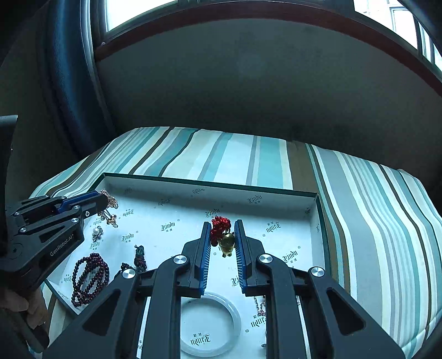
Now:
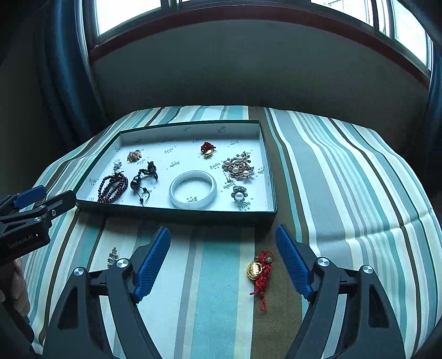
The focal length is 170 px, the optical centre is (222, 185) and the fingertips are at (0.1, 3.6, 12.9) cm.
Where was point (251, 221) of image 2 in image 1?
out of view
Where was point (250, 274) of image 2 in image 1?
out of view
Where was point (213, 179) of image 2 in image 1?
[234, 310]
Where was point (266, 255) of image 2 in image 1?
out of view
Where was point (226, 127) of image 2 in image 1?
[262, 198]
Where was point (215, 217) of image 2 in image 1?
out of view
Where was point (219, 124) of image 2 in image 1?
[251, 192]
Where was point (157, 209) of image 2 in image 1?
out of view
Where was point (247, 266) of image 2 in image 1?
out of view
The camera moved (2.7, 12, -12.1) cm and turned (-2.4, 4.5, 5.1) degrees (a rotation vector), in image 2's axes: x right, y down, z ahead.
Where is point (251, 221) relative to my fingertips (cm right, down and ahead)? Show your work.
Same point in image 1: out of view, so can't triangulate
Depth ≈ 19.0 cm
Right of the camera ≈ 3.3 cm
Down from the camera ≈ 4.2 cm
Offset = (right, down, depth) − fingertips = (3.3, 4.2, 19.0) − (0.1, 3.6, 12.9) = (3.2, 0.6, 6.1) cm
Between the fingers? no
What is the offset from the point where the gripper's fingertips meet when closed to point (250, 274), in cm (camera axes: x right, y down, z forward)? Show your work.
Same point in image 1: out of view, so can't triangulate
Depth ≈ 15.6 cm
Right of the camera ≈ 2.9 cm
Down from the camera ≈ 9.2 cm
Offset = (right, down, depth) − fingertips = (2.9, 9.2, 15.6) − (0.1, 3.6, 12.9) = (2.8, 5.6, 2.7) cm
Between the fingers? no
